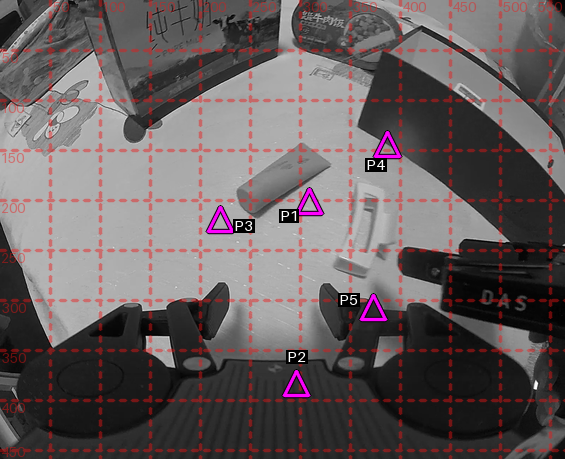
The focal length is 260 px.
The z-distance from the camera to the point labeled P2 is 0.054 meters.
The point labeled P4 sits 0.310 meters from the camera.
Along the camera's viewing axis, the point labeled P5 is 0.095 meters out.
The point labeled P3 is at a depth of 0.252 meters.
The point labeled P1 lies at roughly 0.265 meters from the camera.
